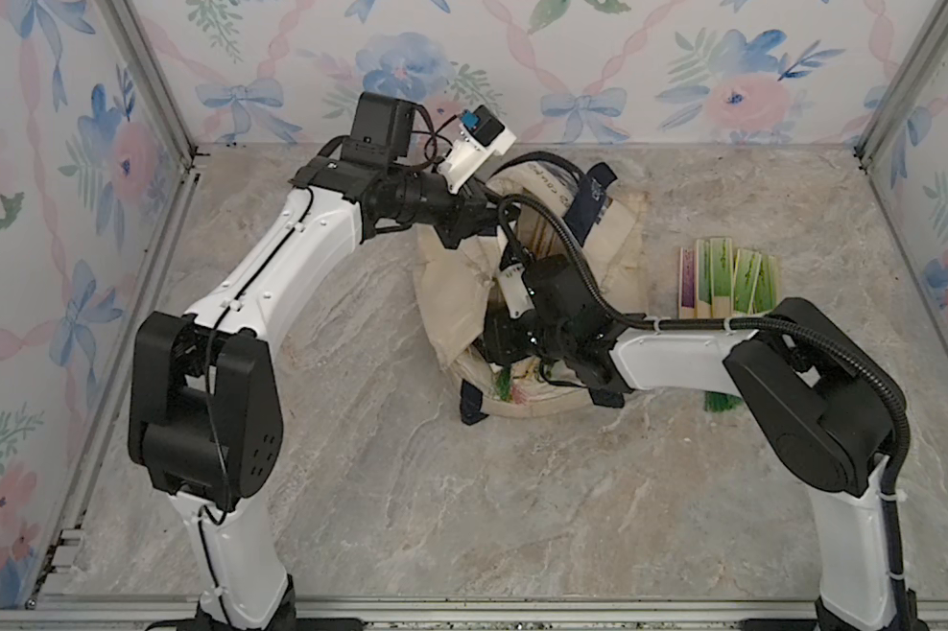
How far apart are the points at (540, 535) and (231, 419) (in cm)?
48.2
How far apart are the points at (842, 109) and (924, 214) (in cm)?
21.5
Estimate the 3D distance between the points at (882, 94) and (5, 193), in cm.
127.2
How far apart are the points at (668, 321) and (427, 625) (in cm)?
43.5
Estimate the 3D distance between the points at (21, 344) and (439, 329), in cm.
48.9
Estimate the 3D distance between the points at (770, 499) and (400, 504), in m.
0.447
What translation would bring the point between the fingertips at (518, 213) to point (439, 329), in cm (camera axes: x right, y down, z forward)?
-9.6, 14.6, 6.2
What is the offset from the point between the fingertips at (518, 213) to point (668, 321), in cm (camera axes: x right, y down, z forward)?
13.7, 10.6, -15.3
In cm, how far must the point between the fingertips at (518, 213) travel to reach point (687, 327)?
25.6
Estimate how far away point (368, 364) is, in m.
0.975
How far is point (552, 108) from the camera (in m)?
1.211
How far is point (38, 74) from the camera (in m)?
0.885
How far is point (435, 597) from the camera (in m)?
0.812
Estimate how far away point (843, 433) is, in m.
0.530
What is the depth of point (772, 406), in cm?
54.3
